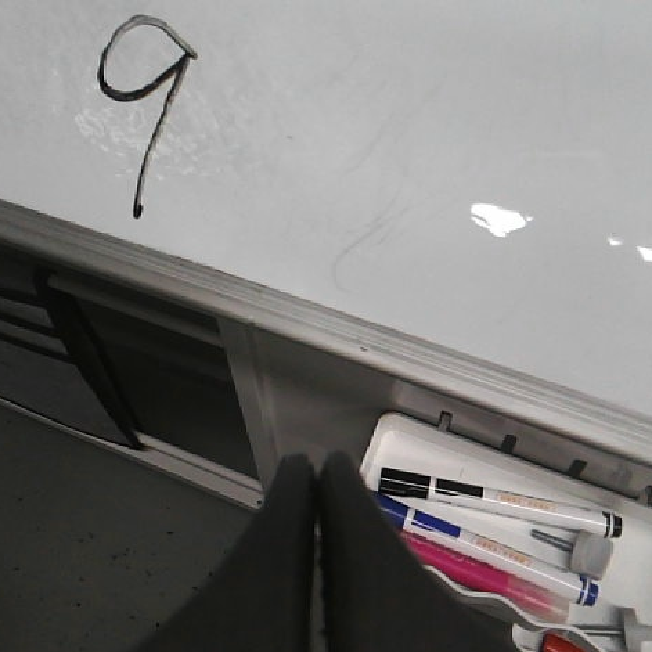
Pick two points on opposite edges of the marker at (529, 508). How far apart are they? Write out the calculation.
Real span ≈ 14.4 cm
Edge pixels: (379, 479), (622, 527)
Span in pixels = sqrt((622 - 379)^2 + (527 - 479)^2) = 248 px
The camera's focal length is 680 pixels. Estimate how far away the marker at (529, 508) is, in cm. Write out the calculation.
Distance from the camera = focal length * real span / span in pixels = 680 * 14.4 / 248 = 39.5 cm
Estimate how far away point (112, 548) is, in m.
1.11
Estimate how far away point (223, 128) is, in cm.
31.0
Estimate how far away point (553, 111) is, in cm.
26.2
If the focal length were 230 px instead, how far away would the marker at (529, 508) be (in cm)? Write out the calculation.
Distance from the camera = focal length * real span / span in pixels = 230 * 14.4 / 248 = 13.4 cm
